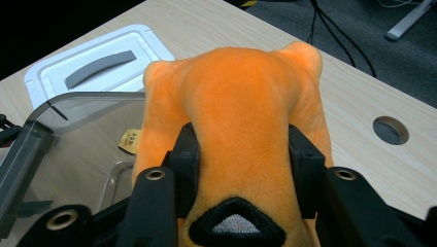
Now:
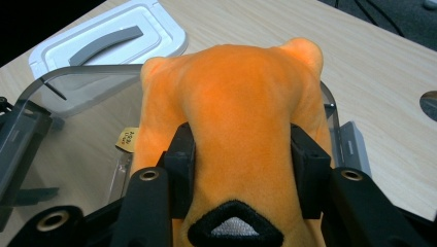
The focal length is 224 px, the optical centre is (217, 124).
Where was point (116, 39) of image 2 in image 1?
[111, 62]
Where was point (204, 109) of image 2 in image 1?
moved
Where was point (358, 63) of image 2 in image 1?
[324, 90]
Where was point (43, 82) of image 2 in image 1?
[50, 105]
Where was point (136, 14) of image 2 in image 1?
[130, 40]
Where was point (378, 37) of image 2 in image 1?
[341, 69]
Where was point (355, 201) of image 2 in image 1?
on the gripper
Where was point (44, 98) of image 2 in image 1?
[48, 118]
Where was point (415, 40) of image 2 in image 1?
[380, 67]
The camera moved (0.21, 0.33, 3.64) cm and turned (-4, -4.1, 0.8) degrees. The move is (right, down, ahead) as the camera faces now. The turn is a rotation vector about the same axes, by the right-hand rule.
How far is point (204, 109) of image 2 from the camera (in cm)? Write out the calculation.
Match in image 1: it moved, so can't triangulate
Estimated depth ≈ 8.2 cm
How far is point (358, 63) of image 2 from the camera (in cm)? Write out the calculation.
Match in image 1: (324, 90)
Lens distortion: small
Corrected for the turn = (324, 90) rotated by (4, 4.1, -0.8) degrees = (345, 70)
Parallax in x = 345 − 358 = -13 px
Pixels from centre = 345 − 217 = 128 px
Depth = (focal length × move right − pixels from centre × move ahead) / parallax = (224 × 0.21 − 128 × 3.64) / (-13) = (47.04 − 465.92) / (-13) = -418.88 / (-13) = 32.2 cm
